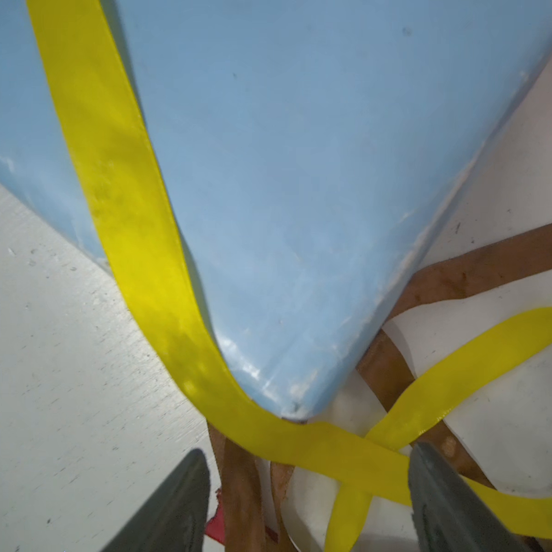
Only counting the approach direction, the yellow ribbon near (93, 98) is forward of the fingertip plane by 3.7 centimeters.
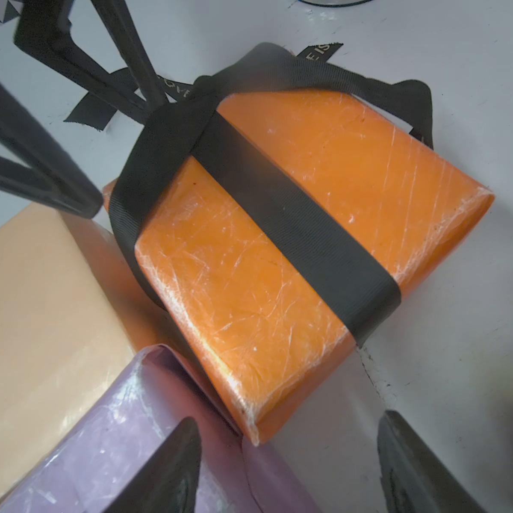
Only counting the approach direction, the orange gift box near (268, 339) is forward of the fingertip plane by 2.6 centimeters.
